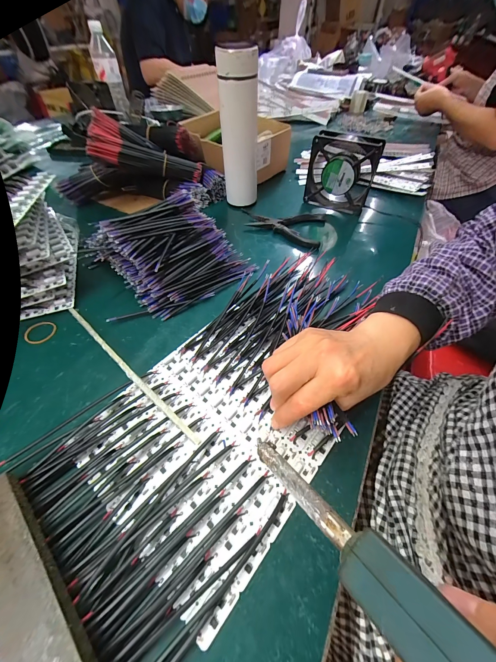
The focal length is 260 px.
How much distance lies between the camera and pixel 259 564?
192 millimetres

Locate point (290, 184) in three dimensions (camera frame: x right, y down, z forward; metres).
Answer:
(0.098, -0.337, 0.603)

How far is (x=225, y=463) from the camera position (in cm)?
23.7

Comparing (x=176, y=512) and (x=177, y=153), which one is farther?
(x=177, y=153)

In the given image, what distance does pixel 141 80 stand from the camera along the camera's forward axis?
3.378 feet

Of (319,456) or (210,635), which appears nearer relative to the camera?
(210,635)

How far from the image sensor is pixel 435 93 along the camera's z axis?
0.812 meters

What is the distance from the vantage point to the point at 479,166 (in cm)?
80.9

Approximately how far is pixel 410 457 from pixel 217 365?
231mm

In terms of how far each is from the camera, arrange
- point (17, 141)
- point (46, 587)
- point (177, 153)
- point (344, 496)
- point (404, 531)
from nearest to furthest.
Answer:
point (46, 587) → point (344, 496) → point (404, 531) → point (177, 153) → point (17, 141)

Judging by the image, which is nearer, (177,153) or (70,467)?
(70,467)

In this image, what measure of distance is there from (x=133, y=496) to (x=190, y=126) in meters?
0.753

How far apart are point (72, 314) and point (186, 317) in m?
0.150

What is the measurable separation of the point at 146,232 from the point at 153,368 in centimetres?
20.0

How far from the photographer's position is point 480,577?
0.186 meters

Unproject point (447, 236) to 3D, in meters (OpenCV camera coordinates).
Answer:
(0.675, -0.321, 0.882)

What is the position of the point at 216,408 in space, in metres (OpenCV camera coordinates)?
(-0.033, 0.080, 0.269)

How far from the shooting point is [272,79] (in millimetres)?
1120

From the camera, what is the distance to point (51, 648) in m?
0.152

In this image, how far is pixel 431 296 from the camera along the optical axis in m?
0.257

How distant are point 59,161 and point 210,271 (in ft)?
2.053

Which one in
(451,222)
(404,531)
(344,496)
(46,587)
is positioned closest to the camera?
(46,587)

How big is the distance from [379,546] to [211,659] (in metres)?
0.144
